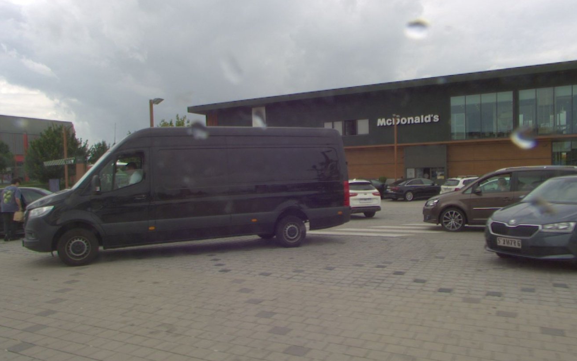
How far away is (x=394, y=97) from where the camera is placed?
40.1 metres

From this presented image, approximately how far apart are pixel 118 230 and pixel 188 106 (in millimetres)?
42073

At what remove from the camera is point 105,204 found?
27.1ft

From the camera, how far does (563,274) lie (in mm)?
6428

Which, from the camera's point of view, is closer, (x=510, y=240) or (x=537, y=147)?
(x=510, y=240)

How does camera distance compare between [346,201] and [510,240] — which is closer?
[510,240]

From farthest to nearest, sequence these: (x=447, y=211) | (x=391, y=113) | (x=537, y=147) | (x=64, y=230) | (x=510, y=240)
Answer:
1. (x=391, y=113)
2. (x=537, y=147)
3. (x=447, y=211)
4. (x=64, y=230)
5. (x=510, y=240)

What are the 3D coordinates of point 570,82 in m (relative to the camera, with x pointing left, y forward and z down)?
(-21.94, 33.80, -7.27)

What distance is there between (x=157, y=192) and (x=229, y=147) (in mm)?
1737

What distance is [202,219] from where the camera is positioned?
892 centimetres

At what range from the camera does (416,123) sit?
39195 millimetres

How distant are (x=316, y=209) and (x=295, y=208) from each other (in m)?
0.51

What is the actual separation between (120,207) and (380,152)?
34644mm

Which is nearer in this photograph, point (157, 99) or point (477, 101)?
point (157, 99)

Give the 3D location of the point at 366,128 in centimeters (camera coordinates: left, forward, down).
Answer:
(-747, 4163, -483)

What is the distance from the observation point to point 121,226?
8.35m

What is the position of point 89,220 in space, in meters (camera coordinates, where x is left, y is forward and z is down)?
(3.73, 8.13, 0.73)

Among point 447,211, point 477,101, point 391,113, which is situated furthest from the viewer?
point 391,113

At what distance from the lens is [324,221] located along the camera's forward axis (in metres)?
9.98

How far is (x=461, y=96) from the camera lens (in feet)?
123

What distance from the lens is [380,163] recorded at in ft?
134

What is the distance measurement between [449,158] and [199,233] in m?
33.3

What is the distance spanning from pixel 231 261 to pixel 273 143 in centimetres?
272
